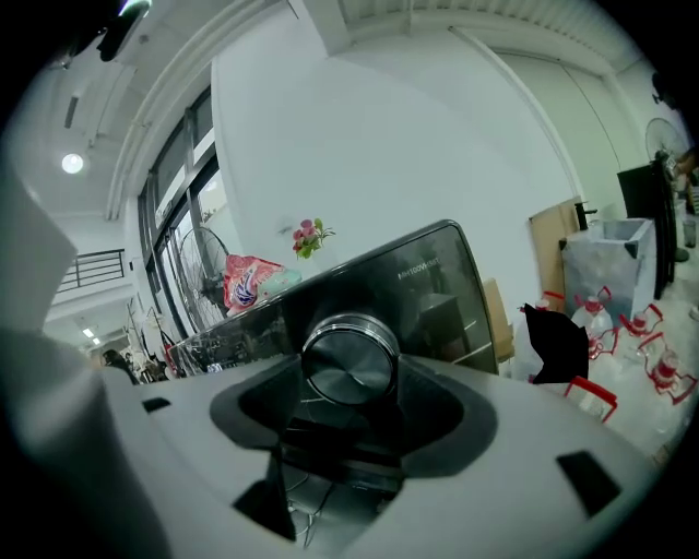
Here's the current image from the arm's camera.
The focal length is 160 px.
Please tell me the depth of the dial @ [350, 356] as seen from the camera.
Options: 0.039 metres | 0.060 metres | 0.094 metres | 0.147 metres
0.094 metres
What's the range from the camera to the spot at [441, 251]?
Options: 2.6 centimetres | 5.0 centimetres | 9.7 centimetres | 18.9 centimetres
9.7 centimetres
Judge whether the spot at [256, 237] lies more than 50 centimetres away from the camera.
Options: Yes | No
Yes
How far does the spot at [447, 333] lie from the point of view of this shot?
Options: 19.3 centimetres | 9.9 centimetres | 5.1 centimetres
9.9 centimetres
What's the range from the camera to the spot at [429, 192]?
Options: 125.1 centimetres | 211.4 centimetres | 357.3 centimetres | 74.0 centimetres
74.0 centimetres
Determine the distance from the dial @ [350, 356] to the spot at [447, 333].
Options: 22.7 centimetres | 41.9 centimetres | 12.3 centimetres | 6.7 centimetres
6.7 centimetres
